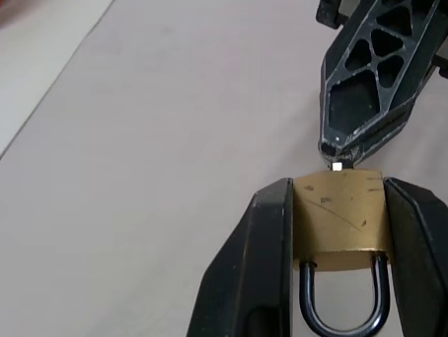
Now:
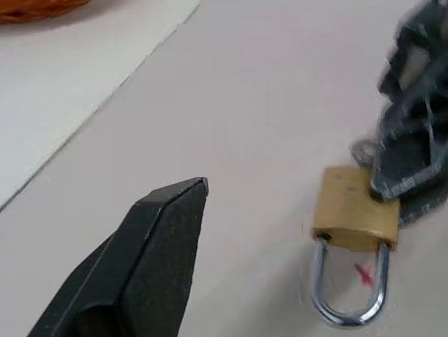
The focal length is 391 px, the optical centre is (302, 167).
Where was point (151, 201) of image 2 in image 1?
on the gripper
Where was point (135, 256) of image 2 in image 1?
on the gripper
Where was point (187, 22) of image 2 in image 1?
[110, 11]
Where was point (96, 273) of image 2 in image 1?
on the gripper
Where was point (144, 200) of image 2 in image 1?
on the gripper
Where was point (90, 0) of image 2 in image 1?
out of view
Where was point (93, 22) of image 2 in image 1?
[4, 31]
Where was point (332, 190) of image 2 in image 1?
moved
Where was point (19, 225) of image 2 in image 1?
out of view
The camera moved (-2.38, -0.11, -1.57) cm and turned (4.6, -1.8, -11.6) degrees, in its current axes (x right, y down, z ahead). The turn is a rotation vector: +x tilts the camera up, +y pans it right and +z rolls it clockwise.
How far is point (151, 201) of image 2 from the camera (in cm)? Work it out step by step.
Match in image 1: it moves with the camera, so can't triangulate
Depth ≈ 7.8 cm
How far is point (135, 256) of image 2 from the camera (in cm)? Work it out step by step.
Match in image 1: it moves with the camera, so can't triangulate
Depth ≈ 6.4 cm
